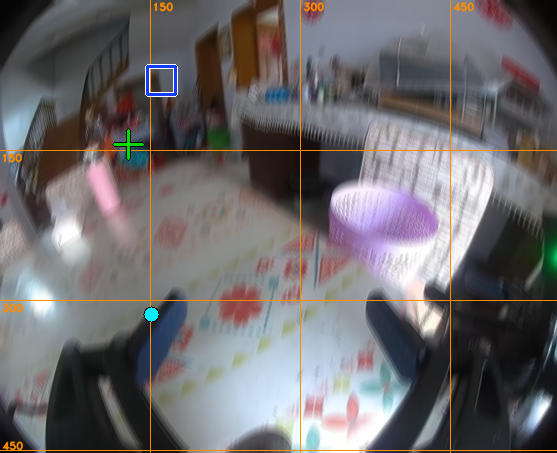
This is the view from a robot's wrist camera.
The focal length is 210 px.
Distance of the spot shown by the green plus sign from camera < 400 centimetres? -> yes
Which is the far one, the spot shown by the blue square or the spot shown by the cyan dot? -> the spot shown by the blue square
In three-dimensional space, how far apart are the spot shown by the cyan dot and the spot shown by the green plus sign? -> approx. 293.1 centimetres
